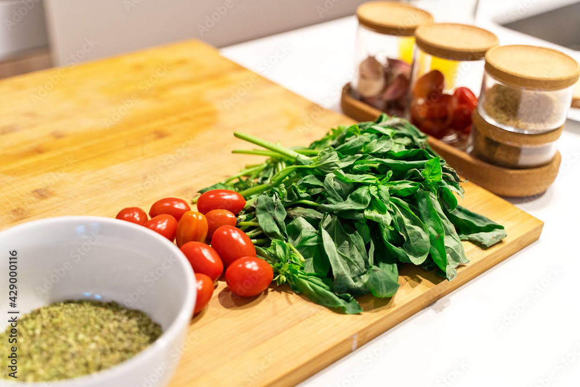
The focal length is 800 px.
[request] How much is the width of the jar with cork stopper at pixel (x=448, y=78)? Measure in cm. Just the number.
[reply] 6.6
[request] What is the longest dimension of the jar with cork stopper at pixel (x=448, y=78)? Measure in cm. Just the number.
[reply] 10.9
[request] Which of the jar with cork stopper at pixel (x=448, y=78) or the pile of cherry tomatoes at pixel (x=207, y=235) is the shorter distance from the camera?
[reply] pile of cherry tomatoes
